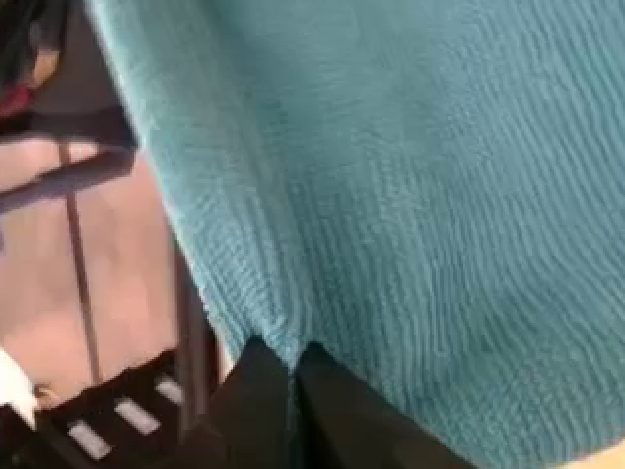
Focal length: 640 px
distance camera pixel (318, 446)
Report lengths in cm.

7.6

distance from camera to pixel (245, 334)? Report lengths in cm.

11.2

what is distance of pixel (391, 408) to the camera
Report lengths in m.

0.080

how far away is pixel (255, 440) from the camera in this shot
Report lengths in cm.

6.9

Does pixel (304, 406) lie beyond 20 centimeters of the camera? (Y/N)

N

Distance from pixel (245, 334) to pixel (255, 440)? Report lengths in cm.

4.4

